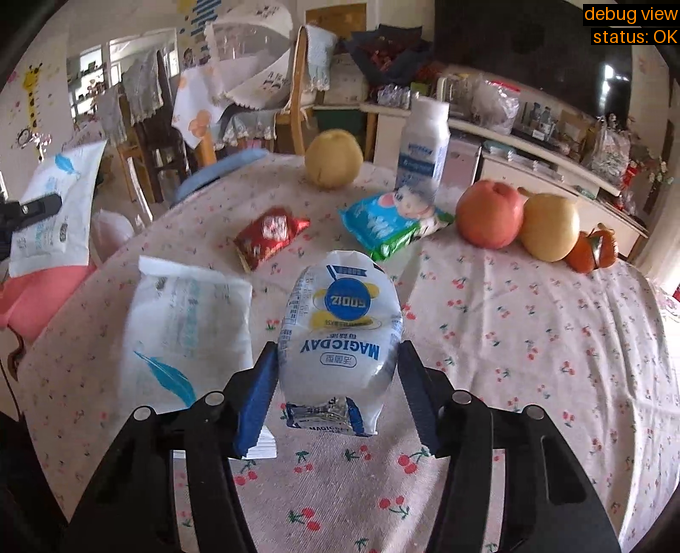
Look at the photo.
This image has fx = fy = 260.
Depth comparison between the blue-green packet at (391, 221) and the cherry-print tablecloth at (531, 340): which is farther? the blue-green packet
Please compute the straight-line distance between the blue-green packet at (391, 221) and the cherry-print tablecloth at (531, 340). 16.5 cm
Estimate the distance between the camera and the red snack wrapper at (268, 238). 22.9 cm
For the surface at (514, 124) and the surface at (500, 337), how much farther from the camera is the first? 74.2 cm
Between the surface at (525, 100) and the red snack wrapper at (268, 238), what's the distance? 155.7 cm
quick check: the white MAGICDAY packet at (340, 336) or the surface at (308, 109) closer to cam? the white MAGICDAY packet at (340, 336)
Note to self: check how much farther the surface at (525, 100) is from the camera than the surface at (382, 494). 78.1 cm
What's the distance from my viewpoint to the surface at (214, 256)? 23.9 cm
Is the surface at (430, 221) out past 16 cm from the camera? yes
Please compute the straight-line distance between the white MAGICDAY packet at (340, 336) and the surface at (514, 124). 143.1 cm
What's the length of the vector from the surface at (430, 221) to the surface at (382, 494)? 23.0 cm
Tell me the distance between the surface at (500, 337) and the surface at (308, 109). 150.7 cm
